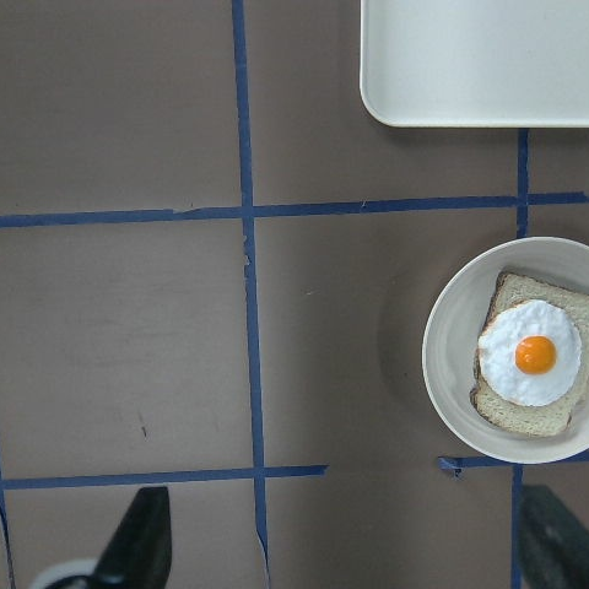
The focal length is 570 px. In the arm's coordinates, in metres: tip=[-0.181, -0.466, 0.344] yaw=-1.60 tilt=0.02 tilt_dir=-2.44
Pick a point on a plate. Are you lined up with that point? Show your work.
Plate: at (556, 260)
Where the gripper would land: (302, 312)
Error right in the picture ≈ 0.220 m
Error up in the picture ≈ 0.044 m
Picture right, in the arm's axes = (cos(yaw), sin(yaw)) = (cos(-1.60), sin(-1.60)) = (-0.029, -1.000)
Picture up, in the arm's axes = (-sin(yaw), cos(yaw)) = (1.000, -0.029)
Move = error right · picture right + error up · picture up = 0.220 · (-0.029, -1.000) + 0.044 · (1.000, -0.029) = (0.038, -0.221) m
New position = tip + move = (-0.181, -0.466) + (0.038, -0.221) = (-0.143, -0.687) m
Length of the move = √(0.038² + (-0.221)²) = 0.224 m
Lined up (within 0.02 m)? 0.224 ≥ 0.02, so no
